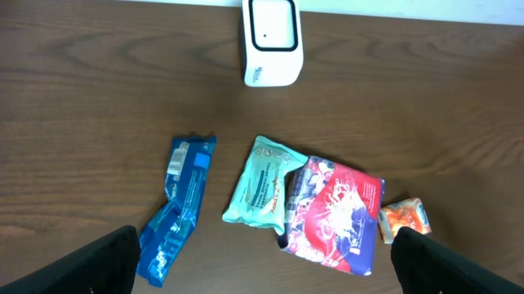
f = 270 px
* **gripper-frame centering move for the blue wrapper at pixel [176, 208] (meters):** left: 0.103 / down: 0.131
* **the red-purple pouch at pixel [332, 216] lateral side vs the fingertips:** right
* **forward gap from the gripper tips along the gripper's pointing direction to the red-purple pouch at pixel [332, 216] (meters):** 0.186
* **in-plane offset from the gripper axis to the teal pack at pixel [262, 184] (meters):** left: 0.002 / down: 0.124
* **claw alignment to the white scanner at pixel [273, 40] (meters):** right: 0.014 / up: 0.042
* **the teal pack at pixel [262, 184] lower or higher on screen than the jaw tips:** higher
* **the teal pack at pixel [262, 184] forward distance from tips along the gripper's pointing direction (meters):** 0.220
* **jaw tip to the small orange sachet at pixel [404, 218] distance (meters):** 0.357
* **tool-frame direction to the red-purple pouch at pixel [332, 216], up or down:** down
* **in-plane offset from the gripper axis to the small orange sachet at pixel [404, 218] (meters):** right: 0.202 / down: 0.188
